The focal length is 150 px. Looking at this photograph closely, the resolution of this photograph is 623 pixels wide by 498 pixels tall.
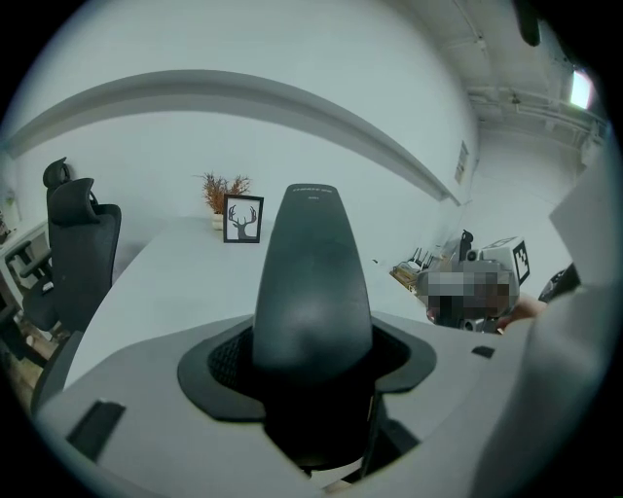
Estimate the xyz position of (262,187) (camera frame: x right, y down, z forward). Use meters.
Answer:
(-0.262, -0.324, 0.734)

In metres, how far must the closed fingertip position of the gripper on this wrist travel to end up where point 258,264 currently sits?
0.407

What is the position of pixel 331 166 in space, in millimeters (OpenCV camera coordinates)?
(124, -494, 828)

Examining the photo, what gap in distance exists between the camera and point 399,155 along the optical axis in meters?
0.947

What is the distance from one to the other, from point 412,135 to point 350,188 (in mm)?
609

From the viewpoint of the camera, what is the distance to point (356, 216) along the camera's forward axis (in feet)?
3.600

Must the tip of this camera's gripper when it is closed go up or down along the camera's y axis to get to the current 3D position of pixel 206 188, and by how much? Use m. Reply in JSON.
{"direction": "up", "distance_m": 0.308}

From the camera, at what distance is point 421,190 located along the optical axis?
128.2 cm

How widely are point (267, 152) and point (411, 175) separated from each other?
1261 millimetres

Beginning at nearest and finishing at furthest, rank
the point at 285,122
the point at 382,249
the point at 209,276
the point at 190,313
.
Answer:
the point at 190,313, the point at 209,276, the point at 285,122, the point at 382,249

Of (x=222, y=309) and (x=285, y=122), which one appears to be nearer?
(x=222, y=309)

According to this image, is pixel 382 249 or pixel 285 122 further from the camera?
pixel 382 249

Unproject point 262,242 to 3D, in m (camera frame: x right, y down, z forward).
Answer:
(-0.209, -0.020, 0.607)

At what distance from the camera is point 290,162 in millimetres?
728

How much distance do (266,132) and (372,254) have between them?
52.49 inches

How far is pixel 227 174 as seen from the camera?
63.0 cm

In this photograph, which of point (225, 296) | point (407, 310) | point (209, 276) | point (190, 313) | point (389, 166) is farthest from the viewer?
point (389, 166)

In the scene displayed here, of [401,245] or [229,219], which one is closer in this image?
[229,219]

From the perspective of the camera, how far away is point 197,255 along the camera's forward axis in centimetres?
41.6

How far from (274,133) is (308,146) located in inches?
7.74

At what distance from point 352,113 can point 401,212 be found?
41.60 inches

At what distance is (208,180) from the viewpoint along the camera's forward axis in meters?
0.514

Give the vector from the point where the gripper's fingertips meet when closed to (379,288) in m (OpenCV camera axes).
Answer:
(0.236, 0.095, 0.380)

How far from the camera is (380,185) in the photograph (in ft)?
3.423

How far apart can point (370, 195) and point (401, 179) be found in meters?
0.393

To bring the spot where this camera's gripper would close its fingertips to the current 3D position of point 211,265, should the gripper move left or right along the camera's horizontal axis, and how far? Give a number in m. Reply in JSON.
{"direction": "left", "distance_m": 0.314}

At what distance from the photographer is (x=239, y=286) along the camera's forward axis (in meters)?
0.359
